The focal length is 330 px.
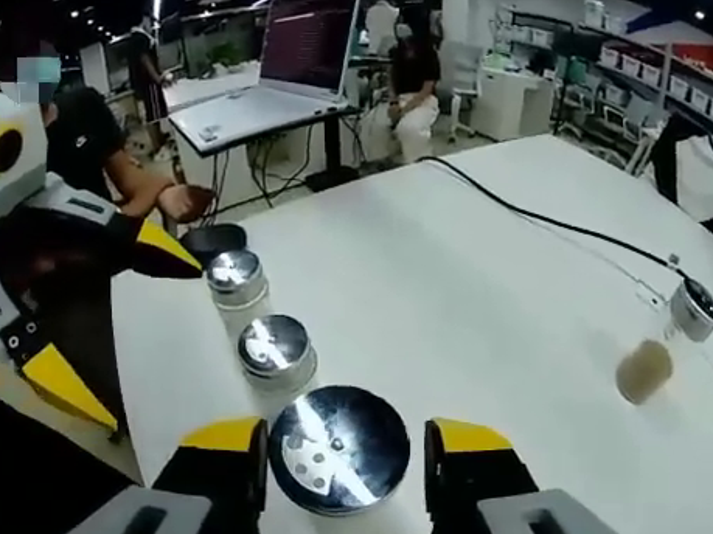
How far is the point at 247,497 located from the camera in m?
0.06

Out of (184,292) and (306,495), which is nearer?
(306,495)

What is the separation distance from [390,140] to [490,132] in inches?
61.99

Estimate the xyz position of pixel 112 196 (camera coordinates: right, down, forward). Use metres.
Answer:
(-0.651, -0.196, 0.686)

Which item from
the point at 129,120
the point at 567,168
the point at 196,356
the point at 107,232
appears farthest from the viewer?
the point at 129,120

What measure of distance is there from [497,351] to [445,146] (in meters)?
2.71

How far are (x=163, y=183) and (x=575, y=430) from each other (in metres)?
0.81

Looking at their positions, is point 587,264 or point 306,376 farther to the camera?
point 587,264

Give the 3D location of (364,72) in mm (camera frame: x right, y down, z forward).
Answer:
(60, -1274, 1866)

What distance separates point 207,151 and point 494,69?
10.996 feet

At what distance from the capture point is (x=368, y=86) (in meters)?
1.94

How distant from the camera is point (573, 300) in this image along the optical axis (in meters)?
0.32

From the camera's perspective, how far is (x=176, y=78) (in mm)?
3028

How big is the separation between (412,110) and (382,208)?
1.67 m

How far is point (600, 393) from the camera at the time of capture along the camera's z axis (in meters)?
0.23

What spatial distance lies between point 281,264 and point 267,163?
2040mm

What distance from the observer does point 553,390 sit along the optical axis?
239 mm

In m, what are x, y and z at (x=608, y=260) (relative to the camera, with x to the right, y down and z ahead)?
(0.375, -0.013, 0.381)

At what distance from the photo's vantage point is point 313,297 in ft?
1.09

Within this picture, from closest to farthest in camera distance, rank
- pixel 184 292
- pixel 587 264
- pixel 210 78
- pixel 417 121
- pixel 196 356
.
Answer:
pixel 196 356
pixel 184 292
pixel 587 264
pixel 417 121
pixel 210 78

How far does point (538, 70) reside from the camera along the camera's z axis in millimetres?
3877

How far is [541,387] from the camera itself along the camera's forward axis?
0.798 ft

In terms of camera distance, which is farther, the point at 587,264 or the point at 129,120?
the point at 129,120
